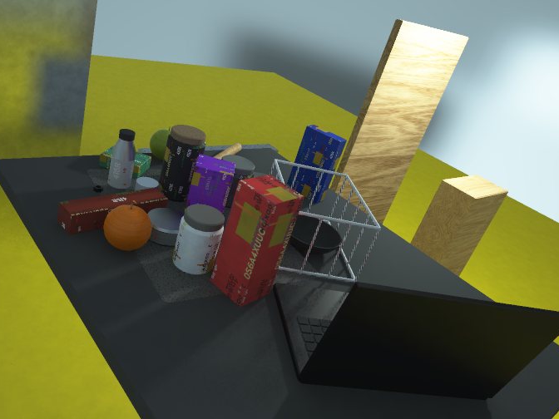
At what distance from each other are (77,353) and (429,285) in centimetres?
130.0

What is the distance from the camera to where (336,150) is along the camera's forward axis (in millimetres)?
1145

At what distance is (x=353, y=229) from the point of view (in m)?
1.147

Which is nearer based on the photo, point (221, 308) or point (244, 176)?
point (221, 308)

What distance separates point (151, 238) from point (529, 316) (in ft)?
1.917

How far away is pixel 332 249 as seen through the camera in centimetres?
96.3

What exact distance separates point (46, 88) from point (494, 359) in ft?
8.023

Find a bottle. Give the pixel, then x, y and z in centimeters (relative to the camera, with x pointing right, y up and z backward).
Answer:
(122, 163), at (-30.6, 9.0, -92.6)

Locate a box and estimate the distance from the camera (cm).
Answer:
[316,155], 117.6 cm

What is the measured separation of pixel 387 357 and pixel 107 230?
0.466 meters

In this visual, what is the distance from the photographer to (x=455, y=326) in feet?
2.057

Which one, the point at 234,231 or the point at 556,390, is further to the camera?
the point at 556,390

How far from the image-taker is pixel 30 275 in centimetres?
197.6

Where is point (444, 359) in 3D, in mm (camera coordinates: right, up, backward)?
(222, -203, -673)

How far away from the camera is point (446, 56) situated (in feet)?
6.935

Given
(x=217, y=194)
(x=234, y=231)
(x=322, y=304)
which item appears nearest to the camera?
(x=234, y=231)

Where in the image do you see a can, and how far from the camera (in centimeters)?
(165, 225), 84.6 centimeters

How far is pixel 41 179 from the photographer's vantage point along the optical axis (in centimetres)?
92.2

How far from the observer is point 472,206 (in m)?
1.979

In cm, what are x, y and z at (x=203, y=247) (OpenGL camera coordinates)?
(-12.3, -6.1, -77.5)
